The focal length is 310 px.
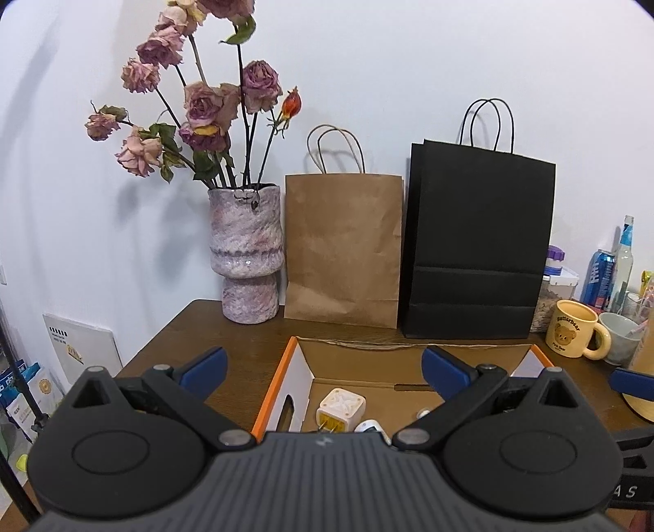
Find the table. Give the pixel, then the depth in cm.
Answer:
(229,327), 52.1 cm

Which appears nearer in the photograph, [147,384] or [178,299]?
[147,384]

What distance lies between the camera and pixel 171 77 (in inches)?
19.64

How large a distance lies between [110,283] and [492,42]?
1.08 m

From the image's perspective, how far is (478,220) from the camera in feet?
1.44

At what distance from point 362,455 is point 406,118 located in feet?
1.86

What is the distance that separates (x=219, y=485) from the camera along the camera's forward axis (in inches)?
1.68

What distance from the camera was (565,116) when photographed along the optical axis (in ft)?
1.45

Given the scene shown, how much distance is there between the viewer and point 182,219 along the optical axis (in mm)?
607

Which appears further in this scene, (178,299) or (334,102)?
(178,299)

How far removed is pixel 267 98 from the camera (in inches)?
13.62

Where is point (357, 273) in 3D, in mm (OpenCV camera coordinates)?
(54, 0, 526)

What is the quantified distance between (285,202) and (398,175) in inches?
8.39

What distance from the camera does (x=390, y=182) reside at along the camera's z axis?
1.618 ft

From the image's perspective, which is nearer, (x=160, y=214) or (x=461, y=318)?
(x=461, y=318)

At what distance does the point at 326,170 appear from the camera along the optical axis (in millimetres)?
546

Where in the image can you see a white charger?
(341,409)

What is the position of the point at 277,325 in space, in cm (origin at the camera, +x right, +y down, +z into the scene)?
(-8.6, 9.3, 54.1)

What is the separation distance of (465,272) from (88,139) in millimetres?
921
